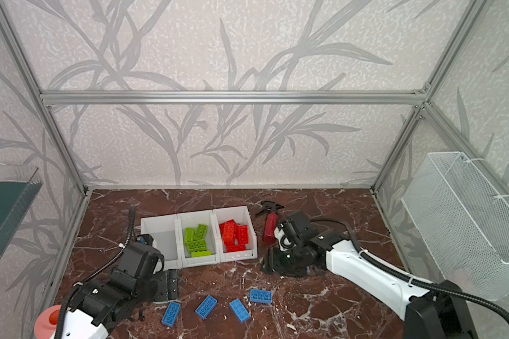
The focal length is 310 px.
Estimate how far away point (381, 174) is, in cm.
120.8
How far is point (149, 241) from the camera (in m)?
0.683
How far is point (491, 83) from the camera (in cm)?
76.6
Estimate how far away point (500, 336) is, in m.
0.742
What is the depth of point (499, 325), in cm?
74.4
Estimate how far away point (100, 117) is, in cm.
103.1
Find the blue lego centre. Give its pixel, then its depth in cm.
(205, 308), 89.6 cm
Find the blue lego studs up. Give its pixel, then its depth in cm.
(241, 312), 89.3 cm
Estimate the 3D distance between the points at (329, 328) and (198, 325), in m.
0.371
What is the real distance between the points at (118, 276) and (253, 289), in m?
0.511
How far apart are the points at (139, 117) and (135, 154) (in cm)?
16.2
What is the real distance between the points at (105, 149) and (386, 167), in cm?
105.5
